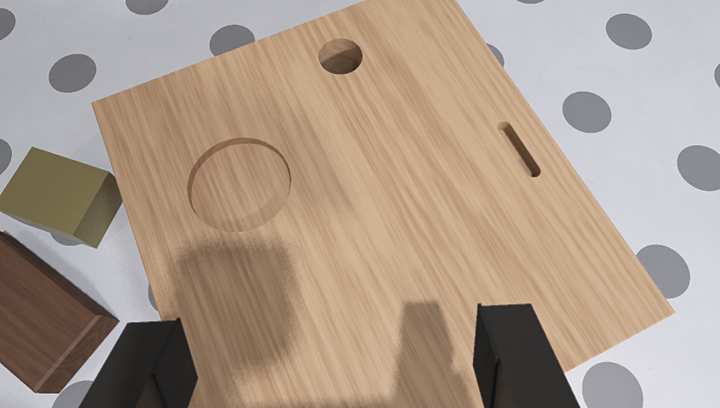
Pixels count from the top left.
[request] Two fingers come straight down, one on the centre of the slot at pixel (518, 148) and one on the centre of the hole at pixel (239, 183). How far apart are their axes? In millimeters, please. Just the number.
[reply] 105
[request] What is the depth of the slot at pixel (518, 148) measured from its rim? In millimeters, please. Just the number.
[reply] 6
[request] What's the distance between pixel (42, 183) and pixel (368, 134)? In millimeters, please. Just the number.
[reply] 143
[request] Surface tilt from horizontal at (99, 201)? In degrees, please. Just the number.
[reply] 90
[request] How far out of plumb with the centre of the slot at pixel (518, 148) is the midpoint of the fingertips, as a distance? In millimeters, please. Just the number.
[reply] 100
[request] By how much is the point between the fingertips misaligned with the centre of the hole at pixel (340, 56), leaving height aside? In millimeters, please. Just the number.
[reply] 118
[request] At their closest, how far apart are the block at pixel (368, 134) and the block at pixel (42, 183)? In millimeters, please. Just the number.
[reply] 10
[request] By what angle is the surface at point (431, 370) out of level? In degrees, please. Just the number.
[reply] 0
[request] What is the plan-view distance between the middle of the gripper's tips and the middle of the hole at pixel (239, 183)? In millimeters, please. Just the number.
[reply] 72
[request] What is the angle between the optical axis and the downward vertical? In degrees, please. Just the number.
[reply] 22
